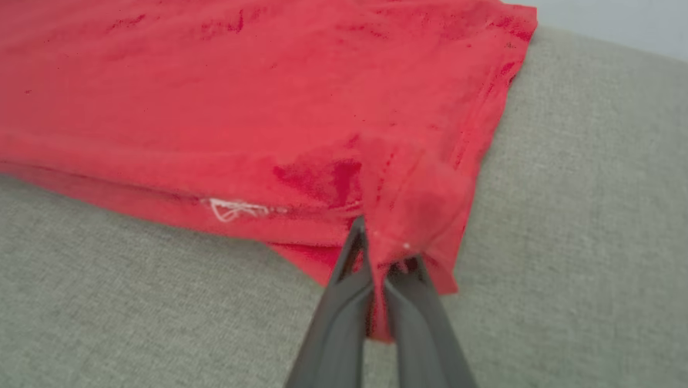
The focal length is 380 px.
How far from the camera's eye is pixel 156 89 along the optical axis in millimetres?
213

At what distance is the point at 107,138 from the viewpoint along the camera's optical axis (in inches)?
7.36

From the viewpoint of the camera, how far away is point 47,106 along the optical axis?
0.680 feet

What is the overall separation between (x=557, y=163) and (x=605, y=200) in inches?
1.15

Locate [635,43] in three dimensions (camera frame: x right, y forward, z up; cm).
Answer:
(33.3, 40.1, 17.3)

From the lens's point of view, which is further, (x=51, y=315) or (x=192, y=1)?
(x=192, y=1)

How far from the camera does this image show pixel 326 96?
0.683 ft

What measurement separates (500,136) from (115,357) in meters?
0.200

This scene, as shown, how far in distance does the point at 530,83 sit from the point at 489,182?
0.091m

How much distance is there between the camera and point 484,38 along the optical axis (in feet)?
0.792

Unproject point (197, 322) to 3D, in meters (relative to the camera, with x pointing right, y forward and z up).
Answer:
(-0.055, 0.145, -0.049)

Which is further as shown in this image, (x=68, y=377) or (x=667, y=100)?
(x=667, y=100)

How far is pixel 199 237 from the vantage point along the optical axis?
0.544 ft

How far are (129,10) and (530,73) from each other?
0.874 ft

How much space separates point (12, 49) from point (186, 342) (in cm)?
22.2

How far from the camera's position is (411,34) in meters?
0.245

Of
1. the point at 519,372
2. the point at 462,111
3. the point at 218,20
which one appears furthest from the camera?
the point at 218,20

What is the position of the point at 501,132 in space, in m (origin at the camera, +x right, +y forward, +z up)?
(0.086, 0.201, 0.034)

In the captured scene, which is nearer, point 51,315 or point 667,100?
point 51,315

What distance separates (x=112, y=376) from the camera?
13.6 cm

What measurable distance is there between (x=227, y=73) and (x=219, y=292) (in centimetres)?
12.9

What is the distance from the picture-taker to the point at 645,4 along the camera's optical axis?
37.2 centimetres

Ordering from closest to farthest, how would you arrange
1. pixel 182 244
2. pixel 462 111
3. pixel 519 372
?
pixel 519 372 < pixel 182 244 < pixel 462 111
